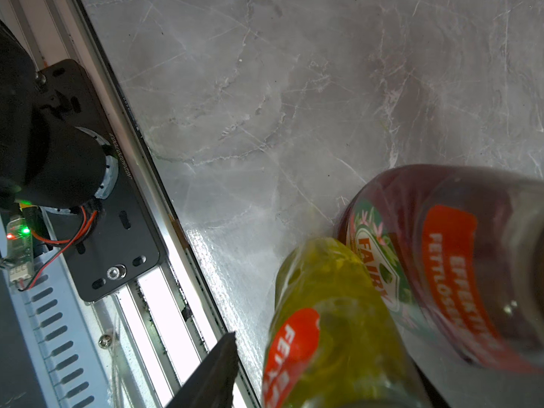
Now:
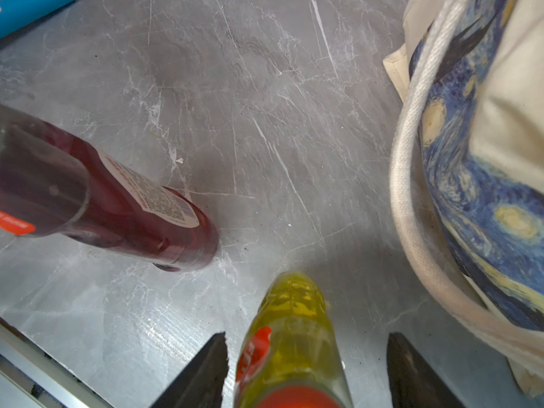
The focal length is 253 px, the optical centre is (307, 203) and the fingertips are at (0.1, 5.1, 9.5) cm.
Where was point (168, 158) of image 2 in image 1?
[386, 160]
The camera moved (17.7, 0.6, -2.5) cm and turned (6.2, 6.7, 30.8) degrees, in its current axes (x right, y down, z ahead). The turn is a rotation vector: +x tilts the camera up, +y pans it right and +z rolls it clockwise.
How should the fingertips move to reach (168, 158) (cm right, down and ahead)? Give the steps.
In image 1: (386, 160)
Lens distortion: small
With the camera's turn undone = (386, 160) rotated by (-6.2, -6.7, -30.8) degrees = (330, 162)
Disparity in x = 330 - 168 = 162 px
Pixels from centre = 330 - 307 = 23 px
Depth = (focal length * move right - pixels from centre * move ahead) / disparity = (253 * 17.7 - 23 * (-2.5)) / 162 = (4478.1 - (-57.5)) / 162 = 4535.6 / 162 = 28.0 cm
Right of the camera ≈ -15.4 cm
Down from the camera ≈ -4.7 cm
From the fingertips = (right, down, depth) - fingertips = (-15.4, -4.7, 28.0) - (0.1, 5.1, 9.5) = (-15.5, -9.8, 18.5) cm
Between the fingers? no
